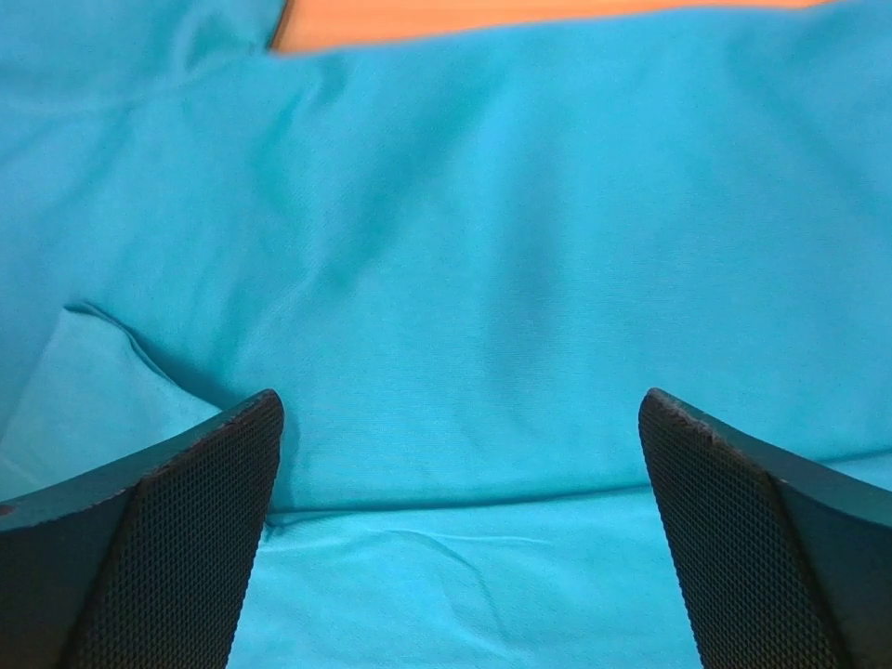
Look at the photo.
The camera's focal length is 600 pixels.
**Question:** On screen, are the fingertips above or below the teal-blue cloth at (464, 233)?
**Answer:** The fingertips appear below the teal-blue cloth at (464, 233) in the photo.

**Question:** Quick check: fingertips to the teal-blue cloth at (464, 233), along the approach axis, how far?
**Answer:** 14.2 centimetres or so.

